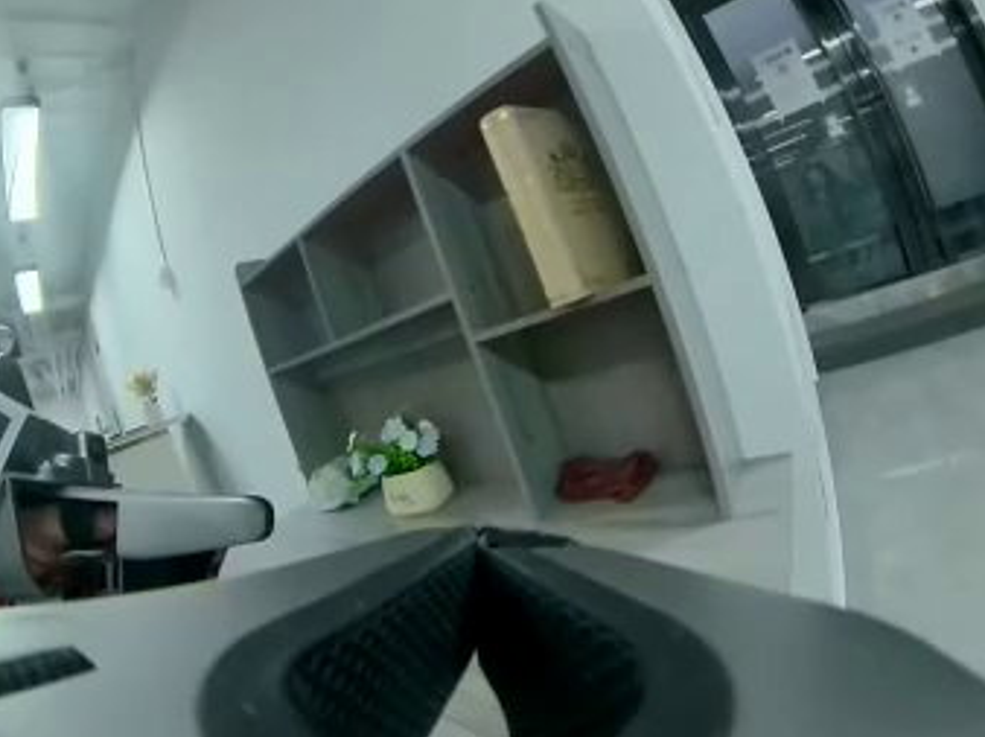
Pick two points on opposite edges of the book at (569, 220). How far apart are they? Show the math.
True span ~ 22.8 cm
Endpoints: (524, 105), (598, 292)
Span in pixels = sqrt((598 - 524)**2 + (292 - 105)**2) = 201 px
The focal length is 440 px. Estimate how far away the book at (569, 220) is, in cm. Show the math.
Depth = focal length * true span / span in pixels = 440 * 22.8 / 201 = 49.9 cm
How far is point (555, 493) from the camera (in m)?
0.608
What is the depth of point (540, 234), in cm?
46.2
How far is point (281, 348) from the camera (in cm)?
101.0
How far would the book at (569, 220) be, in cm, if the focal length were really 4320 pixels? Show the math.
Depth = focal length * true span / span in pixels = 4320 * 22.8 / 201 = 490.0 cm
